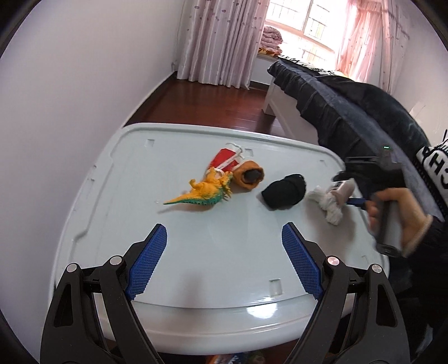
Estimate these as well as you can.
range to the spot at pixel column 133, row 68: 28.7 in.
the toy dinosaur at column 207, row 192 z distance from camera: 10.1 in.
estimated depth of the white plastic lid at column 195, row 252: 8.9 in.
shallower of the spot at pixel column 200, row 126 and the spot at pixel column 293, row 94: The spot at pixel column 200, row 126.
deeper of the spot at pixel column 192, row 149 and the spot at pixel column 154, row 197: The spot at pixel column 192, row 149.
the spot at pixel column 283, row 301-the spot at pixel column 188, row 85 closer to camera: The spot at pixel column 283, row 301.
